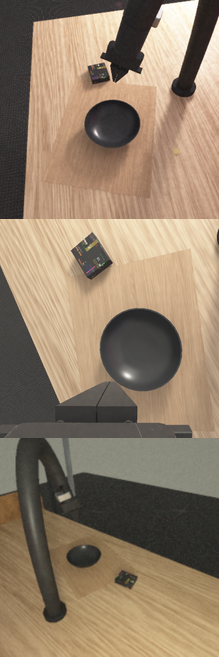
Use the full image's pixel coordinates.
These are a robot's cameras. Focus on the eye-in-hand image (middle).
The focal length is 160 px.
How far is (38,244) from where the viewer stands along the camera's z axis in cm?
48.6

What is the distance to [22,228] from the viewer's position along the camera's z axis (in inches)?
19.83

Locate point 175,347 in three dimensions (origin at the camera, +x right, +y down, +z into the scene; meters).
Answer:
(0.147, 0.043, 0.331)

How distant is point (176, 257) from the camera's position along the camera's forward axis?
34.5cm

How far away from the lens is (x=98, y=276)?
0.421 meters

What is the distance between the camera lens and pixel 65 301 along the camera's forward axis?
0.463 m

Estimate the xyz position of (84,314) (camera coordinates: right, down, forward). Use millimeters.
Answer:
(-68, -39, 442)

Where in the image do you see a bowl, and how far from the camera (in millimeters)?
(141, 349), 384 millimeters

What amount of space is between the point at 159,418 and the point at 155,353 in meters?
0.163

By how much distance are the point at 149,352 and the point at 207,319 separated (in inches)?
6.17

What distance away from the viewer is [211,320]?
32.5 centimetres

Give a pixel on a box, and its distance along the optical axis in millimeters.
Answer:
(91,256), 398 millimeters

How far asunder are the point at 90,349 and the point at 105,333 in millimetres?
88

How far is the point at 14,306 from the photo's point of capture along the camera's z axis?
1807mm

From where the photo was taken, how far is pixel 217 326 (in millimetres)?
321
